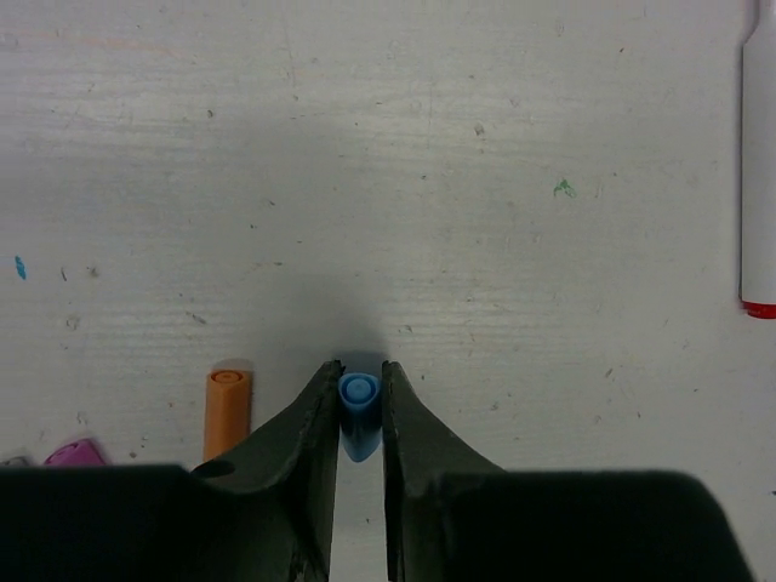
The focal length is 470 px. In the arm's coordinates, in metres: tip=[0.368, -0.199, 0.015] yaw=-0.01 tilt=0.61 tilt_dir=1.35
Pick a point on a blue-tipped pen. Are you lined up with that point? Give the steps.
Blue-tipped pen: at (359, 388)
Going straight down, the gripper lands at: (369, 372)
Error right in the image ≈ -0.005 m
Error up in the image ≈ 0.005 m (measured in the arm's xy plane; from this camera angle, the point appears below the landing spot)
Image right, in the arm's axes = (cos(yaw), sin(yaw)) = (cos(-0.01), sin(-0.01)) = (1.000, -0.010)
Image up, in the arm's axes = (-sin(yaw), cos(yaw)) = (0.010, 1.000)
Move = error right × image right + error up × image up = -0.005 × (1.000, -0.010) + 0.005 × (0.010, 1.000) = (-0.005, 0.005) m
New position = tip + move = (0.368, -0.199) + (-0.005, 0.005) = (0.363, -0.194) m
Distance to move = √((-0.005)² + 0.005²) = 0.007 m
Lined up (within 0.02 m)? 0.007 < 0.02, so yes
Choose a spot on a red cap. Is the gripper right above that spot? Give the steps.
Red cap: at (755, 308)
Going straight down, the gripper lands at: (369, 372)
Error right in the image ≈ 0.139 m
Error up in the image ≈ 0.016 m
Image right, in the arm's axes = (cos(yaw), sin(yaw)) = (cos(-0.01), sin(-0.01)) = (1.000, -0.010)
Image up, in the arm's axes = (-sin(yaw), cos(yaw)) = (0.010, 1.000)
Move = error right × image right + error up × image up = 0.139 × (1.000, -0.010) + 0.016 × (0.010, 1.000) = (0.139, 0.015) m
New position = tip + move = (0.368, -0.199) + (0.139, 0.015) = (0.507, -0.184) m
Distance to move = √(0.139² + 0.015²) = 0.140 m
Lined up (within 0.02 m)? 0.140 ≥ 0.02, so no
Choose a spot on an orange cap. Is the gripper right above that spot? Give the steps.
Orange cap: at (227, 406)
Going straight down, the gripper lands at: (369, 372)
Error right in the image ≈ -0.043 m
Error up in the image ≈ -0.006 m
Image right, in the arm's axes = (cos(yaw), sin(yaw)) = (cos(-0.01), sin(-0.01)) = (1.000, -0.010)
Image up, in the arm's axes = (-sin(yaw), cos(yaw)) = (0.010, 1.000)
Move = error right × image right + error up × image up = -0.043 × (1.000, -0.010) + (-0.006) × (0.010, 1.000) = (-0.043, -0.006) m
New position = tip + move = (0.368, -0.199) + (-0.043, -0.006) = (0.325, -0.205) m
Distance to move = √((-0.043)² + (-0.006)²) = 0.043 m
Lined up (within 0.02 m)? 0.043 ≥ 0.02, so no
